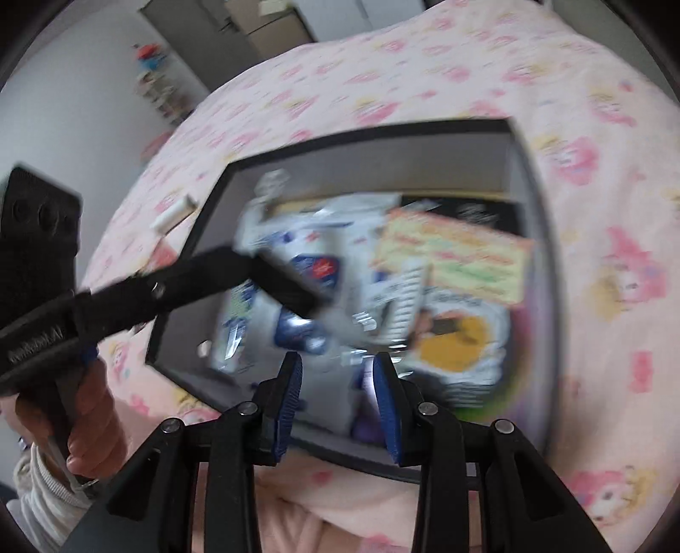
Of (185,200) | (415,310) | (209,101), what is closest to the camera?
(415,310)

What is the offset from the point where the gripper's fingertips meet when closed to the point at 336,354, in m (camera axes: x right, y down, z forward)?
(-0.001, 0.005, 0.040)

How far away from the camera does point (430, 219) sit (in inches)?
7.09

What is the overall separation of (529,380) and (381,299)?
0.11 metres

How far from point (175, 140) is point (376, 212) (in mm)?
1108

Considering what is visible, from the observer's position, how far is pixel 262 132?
0.47 m

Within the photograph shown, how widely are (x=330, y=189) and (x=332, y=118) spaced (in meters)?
0.22

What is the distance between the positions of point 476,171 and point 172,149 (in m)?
1.07

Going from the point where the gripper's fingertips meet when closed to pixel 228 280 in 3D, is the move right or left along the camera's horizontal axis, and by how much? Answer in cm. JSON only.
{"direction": "left", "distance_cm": 4.4}

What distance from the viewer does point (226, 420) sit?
0.225ft

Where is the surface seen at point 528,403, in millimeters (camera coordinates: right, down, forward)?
(111, 66, 111)

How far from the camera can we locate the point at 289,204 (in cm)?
30.4

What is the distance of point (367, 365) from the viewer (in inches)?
6.22

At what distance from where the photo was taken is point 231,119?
610 millimetres

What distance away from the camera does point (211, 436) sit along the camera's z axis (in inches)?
2.62

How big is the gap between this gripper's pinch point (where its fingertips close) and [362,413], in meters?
0.04

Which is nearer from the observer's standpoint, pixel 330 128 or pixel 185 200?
pixel 330 128

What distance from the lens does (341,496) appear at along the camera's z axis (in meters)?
0.17

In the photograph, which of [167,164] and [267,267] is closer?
[267,267]

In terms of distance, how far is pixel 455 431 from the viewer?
0.06 meters

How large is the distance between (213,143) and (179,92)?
218.9cm

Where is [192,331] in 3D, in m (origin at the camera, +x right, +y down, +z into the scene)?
(-0.150, 0.043, 0.241)

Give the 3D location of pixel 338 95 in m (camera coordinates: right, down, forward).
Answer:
(0.003, -0.395, 0.425)

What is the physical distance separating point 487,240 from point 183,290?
18.0cm

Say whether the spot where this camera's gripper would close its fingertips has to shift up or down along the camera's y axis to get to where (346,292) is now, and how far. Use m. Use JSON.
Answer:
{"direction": "up", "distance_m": 0.035}

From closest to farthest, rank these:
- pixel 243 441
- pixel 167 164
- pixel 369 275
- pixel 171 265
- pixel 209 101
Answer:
pixel 243 441, pixel 171 265, pixel 369 275, pixel 167 164, pixel 209 101

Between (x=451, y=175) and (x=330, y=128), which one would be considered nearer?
(x=451, y=175)
